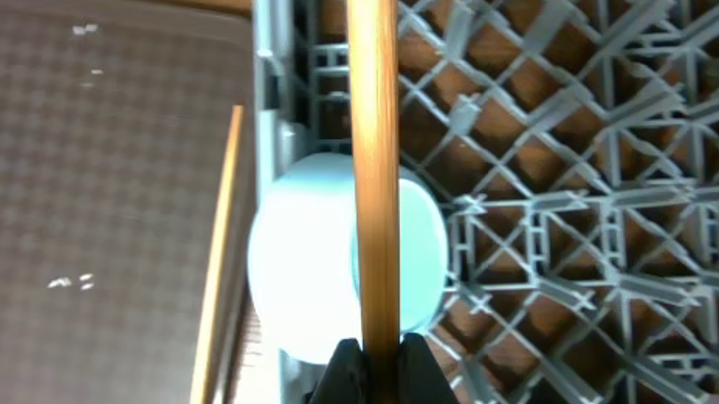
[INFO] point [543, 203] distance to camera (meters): 0.33
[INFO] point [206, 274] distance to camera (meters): 0.36
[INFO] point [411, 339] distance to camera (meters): 0.09
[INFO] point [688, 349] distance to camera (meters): 0.32
